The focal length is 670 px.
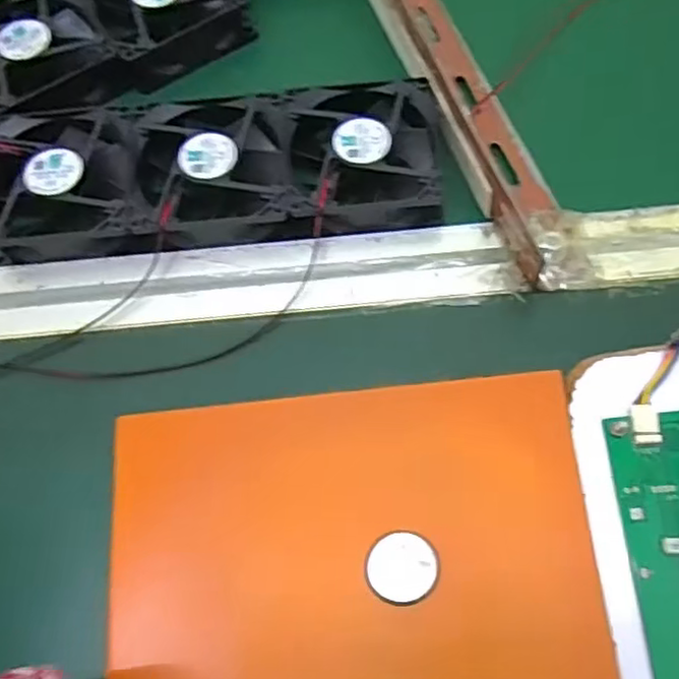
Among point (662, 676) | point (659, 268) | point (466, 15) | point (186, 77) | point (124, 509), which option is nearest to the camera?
point (662, 676)

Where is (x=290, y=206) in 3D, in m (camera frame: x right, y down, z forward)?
(-0.023, -0.065, 0.348)

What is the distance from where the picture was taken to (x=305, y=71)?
0.434 metres

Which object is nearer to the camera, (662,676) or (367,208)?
(662,676)

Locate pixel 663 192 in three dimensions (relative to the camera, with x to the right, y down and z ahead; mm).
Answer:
(265, -119, 532)

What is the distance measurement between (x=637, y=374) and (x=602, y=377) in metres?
0.016

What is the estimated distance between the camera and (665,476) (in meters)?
0.270

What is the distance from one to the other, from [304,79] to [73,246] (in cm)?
17.4

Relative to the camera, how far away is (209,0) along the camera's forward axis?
419 mm

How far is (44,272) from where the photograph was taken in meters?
0.373

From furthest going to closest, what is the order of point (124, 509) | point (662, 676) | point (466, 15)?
point (466, 15) → point (124, 509) → point (662, 676)

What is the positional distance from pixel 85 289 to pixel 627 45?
431 millimetres

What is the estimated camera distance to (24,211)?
1.209 ft

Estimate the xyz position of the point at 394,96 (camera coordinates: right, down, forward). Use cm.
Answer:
(3.1, -12.9, 37.1)

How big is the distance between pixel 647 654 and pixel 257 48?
0.394m

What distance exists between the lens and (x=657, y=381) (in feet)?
0.933

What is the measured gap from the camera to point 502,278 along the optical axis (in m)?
0.340

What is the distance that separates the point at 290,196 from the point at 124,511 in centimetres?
17.1

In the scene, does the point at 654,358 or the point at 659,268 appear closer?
the point at 654,358

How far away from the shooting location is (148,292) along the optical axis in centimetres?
35.9

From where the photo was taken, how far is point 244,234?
0.359 meters

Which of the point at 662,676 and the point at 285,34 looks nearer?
the point at 662,676

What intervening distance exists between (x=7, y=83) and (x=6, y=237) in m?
0.096
